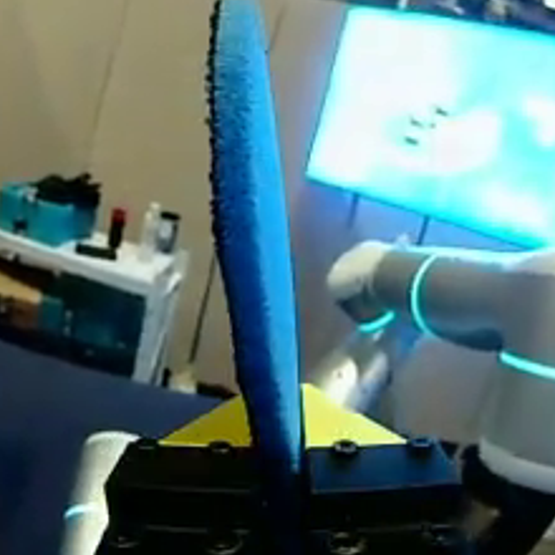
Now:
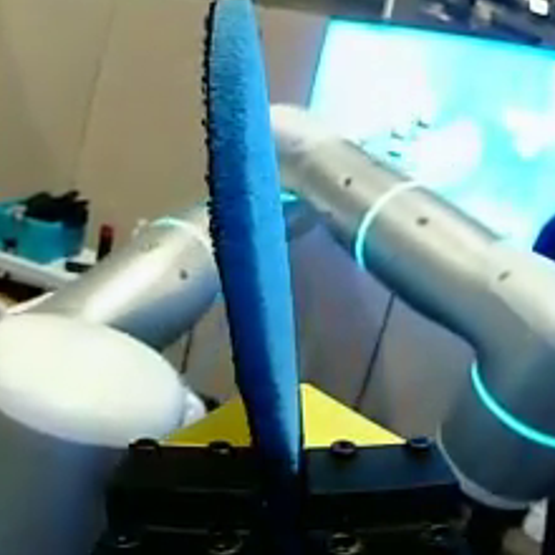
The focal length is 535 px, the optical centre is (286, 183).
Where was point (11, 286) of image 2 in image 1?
[20, 269]
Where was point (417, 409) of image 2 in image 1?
[428, 405]
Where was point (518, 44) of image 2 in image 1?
[538, 33]
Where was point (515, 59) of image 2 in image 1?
[536, 48]
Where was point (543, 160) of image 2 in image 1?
out of view
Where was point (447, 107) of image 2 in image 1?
[467, 95]
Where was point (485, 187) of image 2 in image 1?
[504, 177]
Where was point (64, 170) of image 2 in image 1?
[77, 153]
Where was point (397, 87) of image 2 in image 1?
[416, 74]
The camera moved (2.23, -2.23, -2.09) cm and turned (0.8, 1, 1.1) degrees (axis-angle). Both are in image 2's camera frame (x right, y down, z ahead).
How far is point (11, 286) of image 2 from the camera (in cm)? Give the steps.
Same point in image 1: (20, 269)
Lens distortion: too large to triangulate
Depth by eye ≈ 190.4 cm
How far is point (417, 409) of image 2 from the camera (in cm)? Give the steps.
Same point in image 1: (428, 405)
Lens distortion: too large to triangulate
Depth by eye ≈ 222.2 cm
